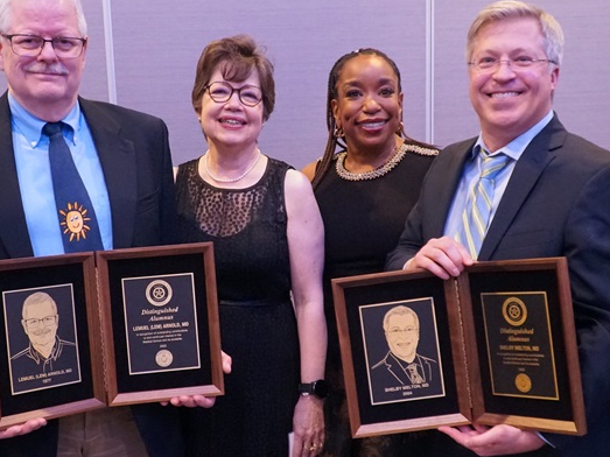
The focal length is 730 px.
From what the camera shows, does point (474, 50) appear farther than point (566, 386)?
Yes

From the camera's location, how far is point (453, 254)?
1584 millimetres

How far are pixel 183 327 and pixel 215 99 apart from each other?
678 mm

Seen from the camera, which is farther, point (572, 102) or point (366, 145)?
point (572, 102)

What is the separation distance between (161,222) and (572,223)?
3.28ft

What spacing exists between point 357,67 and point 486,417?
1218 millimetres

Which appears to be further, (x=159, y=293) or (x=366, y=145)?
(x=366, y=145)

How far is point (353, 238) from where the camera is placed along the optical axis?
2.20 m

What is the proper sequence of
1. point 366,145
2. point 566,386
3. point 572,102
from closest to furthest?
1. point 566,386
2. point 366,145
3. point 572,102

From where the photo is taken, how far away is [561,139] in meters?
1.72

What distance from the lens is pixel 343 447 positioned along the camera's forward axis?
6.93ft

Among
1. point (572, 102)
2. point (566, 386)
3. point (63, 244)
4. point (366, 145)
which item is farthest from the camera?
point (572, 102)

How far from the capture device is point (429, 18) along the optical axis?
3463 mm

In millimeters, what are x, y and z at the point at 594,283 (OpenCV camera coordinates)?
(604, 117, 1551)

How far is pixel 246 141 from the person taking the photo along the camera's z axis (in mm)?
2061

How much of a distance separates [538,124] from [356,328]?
65 centimetres

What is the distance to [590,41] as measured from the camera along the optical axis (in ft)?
11.7

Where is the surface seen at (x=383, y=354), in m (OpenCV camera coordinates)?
(0.17, 0.28, 1.64)

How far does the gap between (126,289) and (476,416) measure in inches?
33.1

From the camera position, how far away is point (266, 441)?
2.02 meters

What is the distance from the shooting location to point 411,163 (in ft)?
7.59

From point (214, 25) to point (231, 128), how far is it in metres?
1.53

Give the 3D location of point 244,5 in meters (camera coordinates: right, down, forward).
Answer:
(-0.28, -1.02, 3.40)
